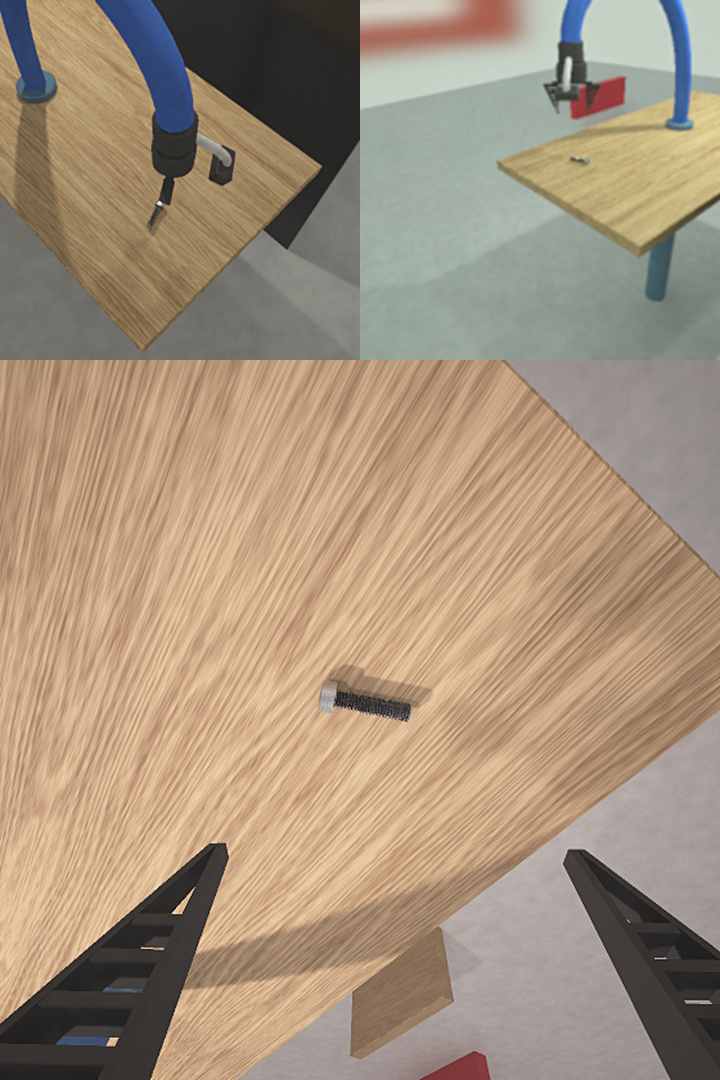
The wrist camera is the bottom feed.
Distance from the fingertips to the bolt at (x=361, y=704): 0.14 meters.
